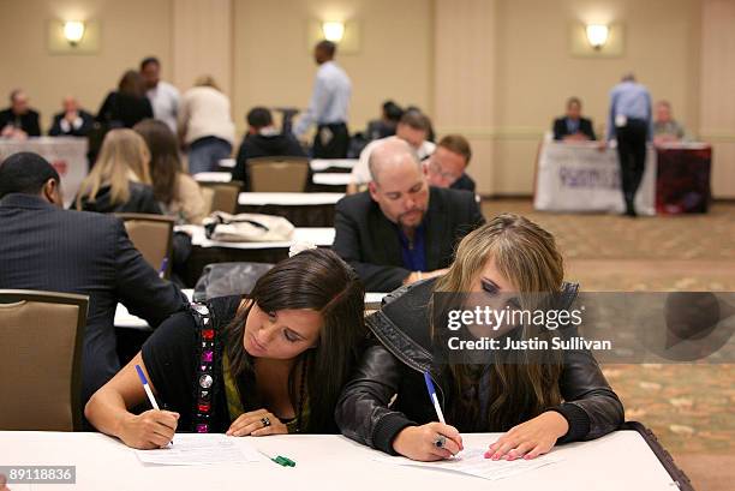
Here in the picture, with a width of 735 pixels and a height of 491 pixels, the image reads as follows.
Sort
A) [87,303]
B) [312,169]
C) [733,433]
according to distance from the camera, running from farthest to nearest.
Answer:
1. [312,169]
2. [733,433]
3. [87,303]

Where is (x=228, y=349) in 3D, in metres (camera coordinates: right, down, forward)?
(-0.32, 0.24, 3.03)

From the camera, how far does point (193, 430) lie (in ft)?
10.1

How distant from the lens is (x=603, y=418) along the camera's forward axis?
2.84m

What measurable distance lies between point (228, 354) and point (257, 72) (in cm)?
1507

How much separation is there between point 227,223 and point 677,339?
355 centimetres

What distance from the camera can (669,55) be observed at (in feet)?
59.7

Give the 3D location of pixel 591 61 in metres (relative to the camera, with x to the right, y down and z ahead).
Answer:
(3.10, -2.54, 18.14)

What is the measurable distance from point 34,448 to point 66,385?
87 centimetres

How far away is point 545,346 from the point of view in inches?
115

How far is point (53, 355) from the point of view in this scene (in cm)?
354

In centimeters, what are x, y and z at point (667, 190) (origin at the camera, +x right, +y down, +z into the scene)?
(366, -67, 1600)

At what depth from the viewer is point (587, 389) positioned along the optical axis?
9.70ft

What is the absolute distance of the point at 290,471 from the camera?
8.50ft

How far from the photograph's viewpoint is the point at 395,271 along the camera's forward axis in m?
4.89

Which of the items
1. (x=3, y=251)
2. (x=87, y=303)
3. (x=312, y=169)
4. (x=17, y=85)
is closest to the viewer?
(x=87, y=303)

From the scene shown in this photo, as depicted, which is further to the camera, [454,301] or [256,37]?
[256,37]

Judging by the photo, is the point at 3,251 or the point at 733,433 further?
the point at 733,433

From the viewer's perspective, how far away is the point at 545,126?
18.2 m

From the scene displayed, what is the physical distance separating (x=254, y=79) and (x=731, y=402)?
1243 centimetres

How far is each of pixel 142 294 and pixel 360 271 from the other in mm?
984

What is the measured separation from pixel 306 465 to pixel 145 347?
629 mm

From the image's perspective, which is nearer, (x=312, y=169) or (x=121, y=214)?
(x=121, y=214)
